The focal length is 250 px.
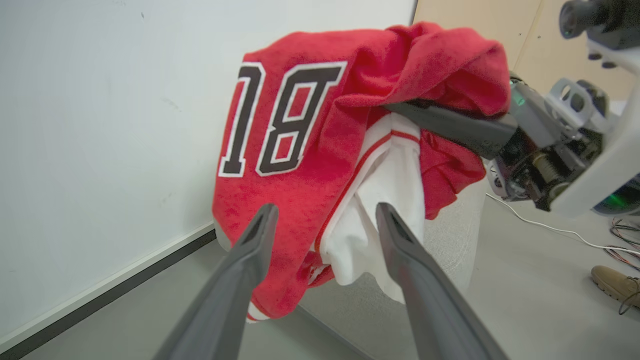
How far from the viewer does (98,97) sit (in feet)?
1.41

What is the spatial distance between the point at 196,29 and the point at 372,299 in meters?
0.65

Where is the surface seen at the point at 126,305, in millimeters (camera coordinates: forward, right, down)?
(594, -488, 290)

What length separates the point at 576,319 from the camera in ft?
1.97

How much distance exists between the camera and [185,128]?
589mm

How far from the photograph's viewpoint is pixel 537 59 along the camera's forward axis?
1.07 m

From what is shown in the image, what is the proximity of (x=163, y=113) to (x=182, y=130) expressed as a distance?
0.06 metres

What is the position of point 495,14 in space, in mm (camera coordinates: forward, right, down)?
(1128, 845, -849)

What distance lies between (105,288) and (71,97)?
1.415 ft

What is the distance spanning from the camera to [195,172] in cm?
65.4

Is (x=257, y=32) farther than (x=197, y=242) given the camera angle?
No

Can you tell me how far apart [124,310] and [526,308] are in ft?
3.41

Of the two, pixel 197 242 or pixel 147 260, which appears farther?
pixel 197 242

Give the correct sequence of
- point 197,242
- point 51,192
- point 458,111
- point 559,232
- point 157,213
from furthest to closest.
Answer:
point 559,232 > point 197,242 > point 157,213 > point 51,192 > point 458,111

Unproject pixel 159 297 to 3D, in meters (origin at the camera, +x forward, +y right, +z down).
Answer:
(0.624, -0.421, 0.281)

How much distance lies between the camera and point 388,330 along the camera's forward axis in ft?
1.29

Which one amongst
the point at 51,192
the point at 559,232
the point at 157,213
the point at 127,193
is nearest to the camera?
the point at 51,192

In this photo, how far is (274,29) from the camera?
69.1cm

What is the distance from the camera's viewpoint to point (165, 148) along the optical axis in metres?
0.56

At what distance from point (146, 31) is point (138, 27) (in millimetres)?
14

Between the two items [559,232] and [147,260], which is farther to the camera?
[559,232]

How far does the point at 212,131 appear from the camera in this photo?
0.65 m

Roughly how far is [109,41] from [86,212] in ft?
1.09
